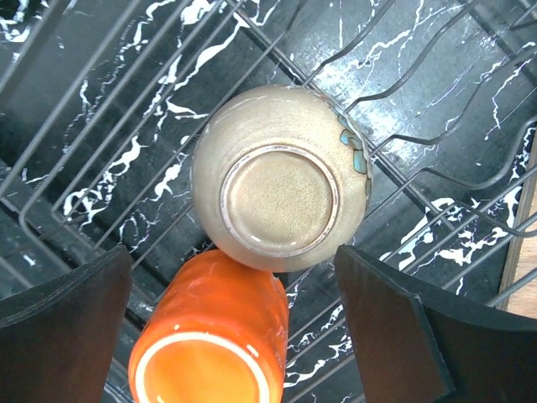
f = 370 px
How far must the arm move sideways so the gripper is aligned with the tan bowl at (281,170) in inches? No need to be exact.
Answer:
right: 1
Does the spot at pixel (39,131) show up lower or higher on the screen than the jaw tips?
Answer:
higher
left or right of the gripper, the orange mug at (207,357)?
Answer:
left
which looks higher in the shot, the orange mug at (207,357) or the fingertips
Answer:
the fingertips
